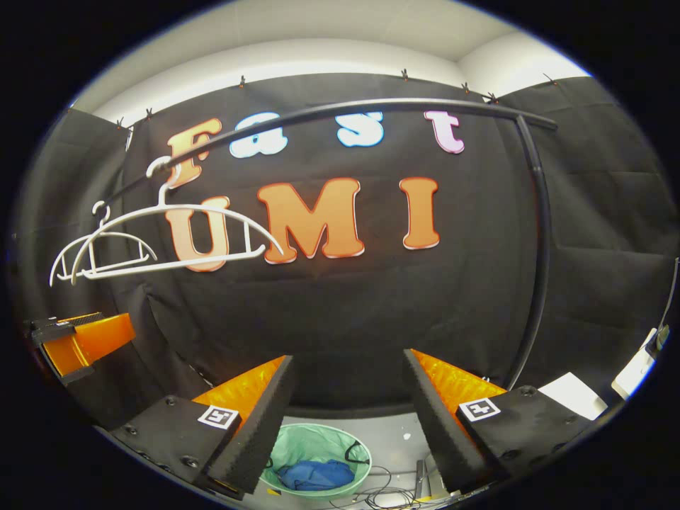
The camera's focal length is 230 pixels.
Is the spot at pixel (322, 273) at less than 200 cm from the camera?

Yes

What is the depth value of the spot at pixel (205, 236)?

About 77.4 cm from the camera.

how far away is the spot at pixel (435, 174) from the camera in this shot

83.9 cm, roughly.

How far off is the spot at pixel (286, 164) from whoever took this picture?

78.4 cm from the camera.

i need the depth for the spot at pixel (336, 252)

I'd estimate 82.6 cm.

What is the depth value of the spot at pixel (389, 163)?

The depth is 81.7 cm.

